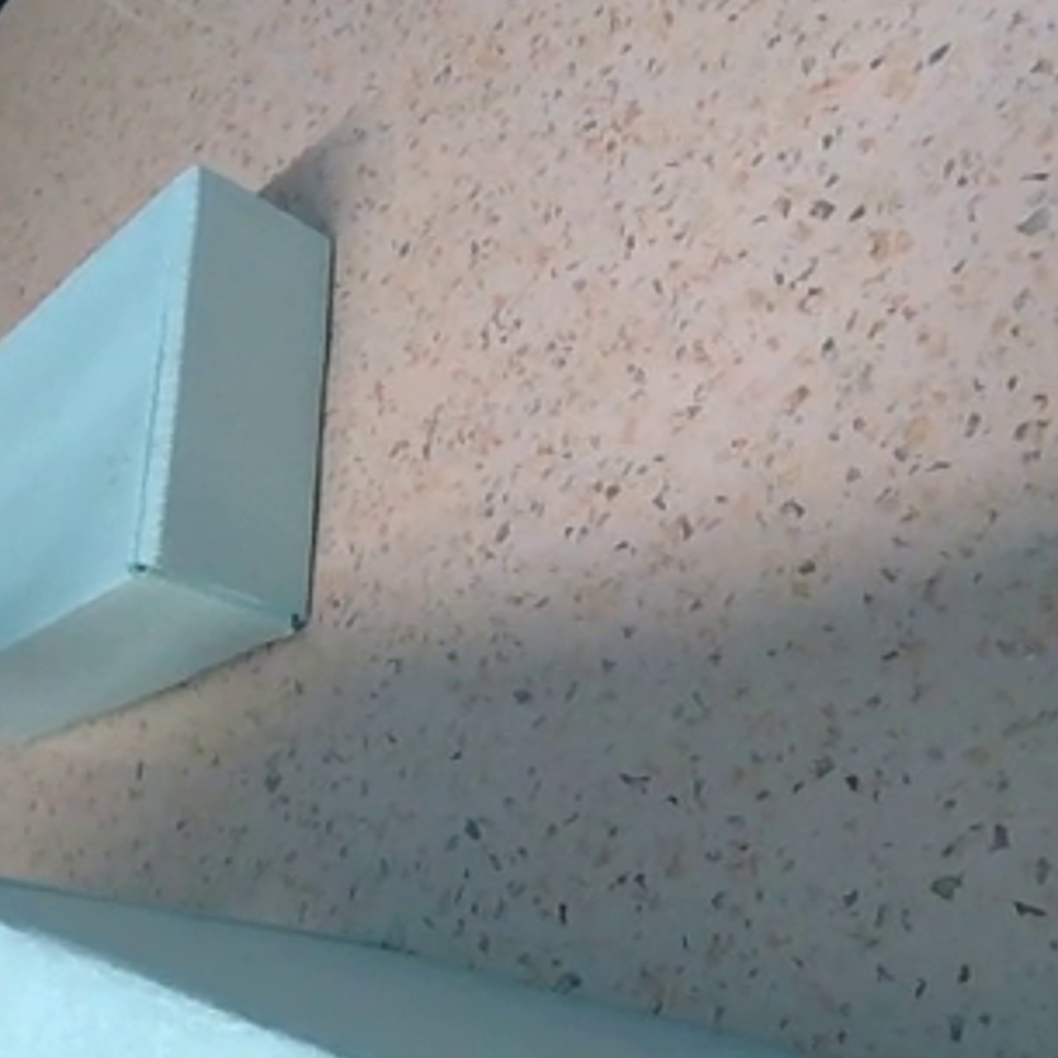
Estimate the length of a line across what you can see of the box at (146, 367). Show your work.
Real size ~ 14.4 cm
Opposite edges: (88, 720), (179, 176)
Size in the image = sqrt((179 - 88)**2 + (720 - 176)**2) = 552 px
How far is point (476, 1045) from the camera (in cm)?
13.0
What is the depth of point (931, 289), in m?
0.204
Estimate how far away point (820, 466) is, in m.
0.212
